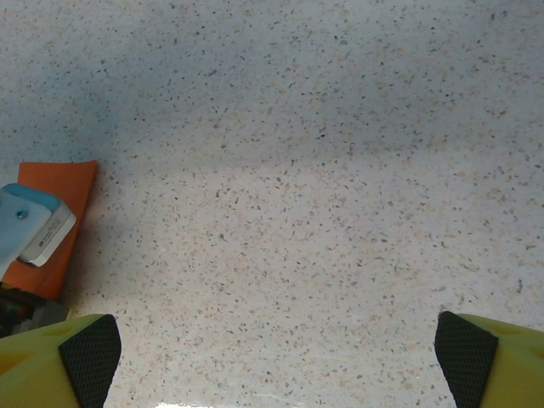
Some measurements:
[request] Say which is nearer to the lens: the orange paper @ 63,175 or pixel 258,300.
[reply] pixel 258,300
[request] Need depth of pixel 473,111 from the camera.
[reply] I'd say 21.0cm.
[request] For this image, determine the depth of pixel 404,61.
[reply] Its depth is about 22.4cm.
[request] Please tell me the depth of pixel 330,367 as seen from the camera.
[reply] Roughly 21.7cm from the viewpoint.
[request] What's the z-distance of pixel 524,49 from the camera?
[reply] Roughly 20.6cm.
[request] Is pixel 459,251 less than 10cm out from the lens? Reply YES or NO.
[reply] NO
